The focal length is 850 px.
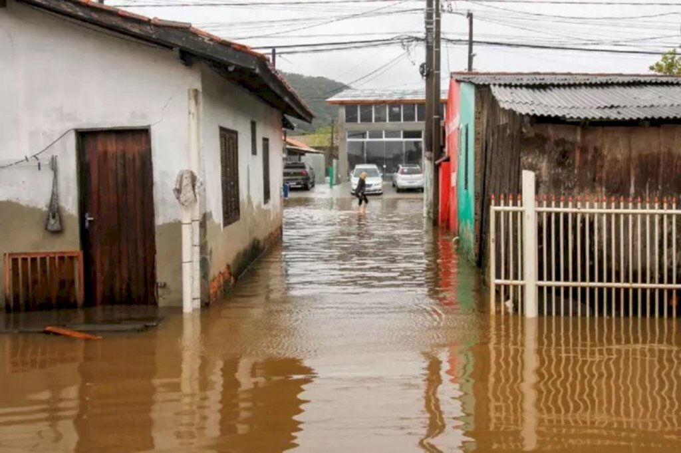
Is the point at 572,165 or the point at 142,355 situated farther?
the point at 572,165

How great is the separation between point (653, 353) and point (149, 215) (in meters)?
6.16

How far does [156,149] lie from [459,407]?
226 inches

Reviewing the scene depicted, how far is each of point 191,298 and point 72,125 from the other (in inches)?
103

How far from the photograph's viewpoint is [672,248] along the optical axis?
33.4 ft

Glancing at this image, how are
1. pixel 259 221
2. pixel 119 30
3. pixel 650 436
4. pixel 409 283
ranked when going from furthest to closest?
pixel 259 221 → pixel 409 283 → pixel 119 30 → pixel 650 436

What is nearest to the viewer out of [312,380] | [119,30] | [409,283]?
[312,380]

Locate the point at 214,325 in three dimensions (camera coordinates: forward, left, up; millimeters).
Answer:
(9781, 1450, -1140)

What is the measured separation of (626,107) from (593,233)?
1.66m

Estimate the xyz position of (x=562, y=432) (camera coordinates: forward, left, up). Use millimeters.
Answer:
(5883, -1535, -1422)

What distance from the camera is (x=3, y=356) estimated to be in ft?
27.3

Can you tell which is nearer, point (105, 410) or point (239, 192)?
point (105, 410)

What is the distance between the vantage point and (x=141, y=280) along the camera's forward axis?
10883 mm

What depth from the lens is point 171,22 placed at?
993cm

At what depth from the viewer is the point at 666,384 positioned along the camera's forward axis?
713 cm

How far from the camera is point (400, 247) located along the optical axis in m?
18.3

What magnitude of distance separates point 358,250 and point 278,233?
10.5 ft

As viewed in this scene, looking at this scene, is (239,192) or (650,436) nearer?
(650,436)

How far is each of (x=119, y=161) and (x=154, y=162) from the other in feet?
1.60

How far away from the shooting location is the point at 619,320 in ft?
32.2

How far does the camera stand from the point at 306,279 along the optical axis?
13.6 m

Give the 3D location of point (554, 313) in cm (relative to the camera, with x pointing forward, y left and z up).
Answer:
(1013, -255, -104)

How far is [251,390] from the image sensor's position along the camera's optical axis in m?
6.99
